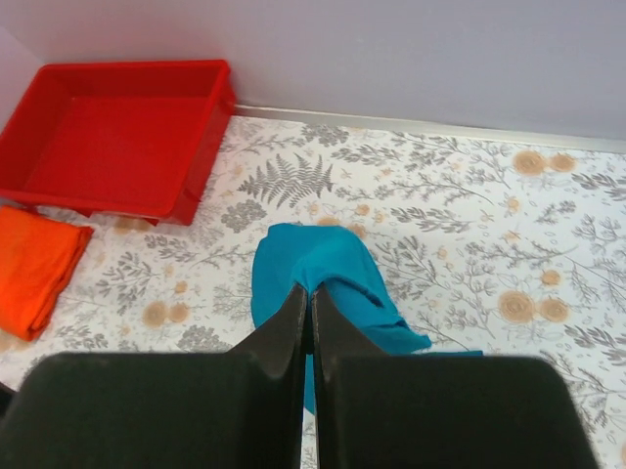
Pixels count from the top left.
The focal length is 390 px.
nearer to lens (the spot at pixel (523,287) / the spot at pixel (119,232)): the spot at pixel (523,287)
camera depth of the spot at pixel (254,18): 52.7 cm
camera-to-spot at pixel (225,247) distance: 58.6 cm
farther from lens, the spot at pixel (554,80) or the spot at pixel (11,313): the spot at pixel (11,313)
direct distance the spot at pixel (254,18)–the spot at pixel (11,313): 58.2 cm
